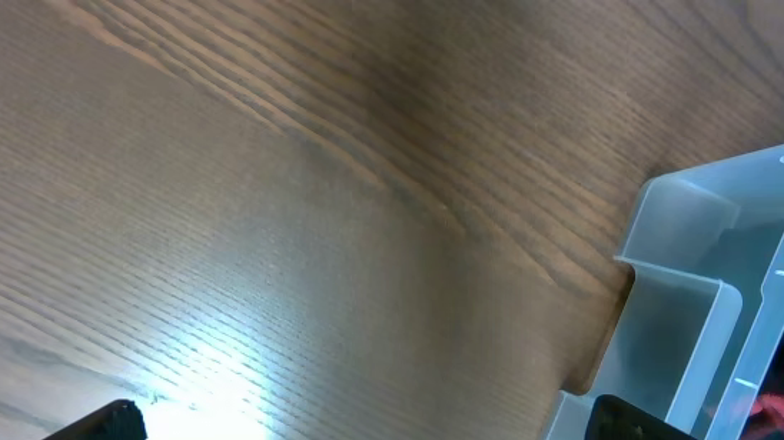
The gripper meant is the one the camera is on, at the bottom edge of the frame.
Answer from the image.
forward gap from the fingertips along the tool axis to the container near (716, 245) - 22.7 cm
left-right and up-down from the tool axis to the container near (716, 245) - 25.6 cm to the right; 6.3 cm down
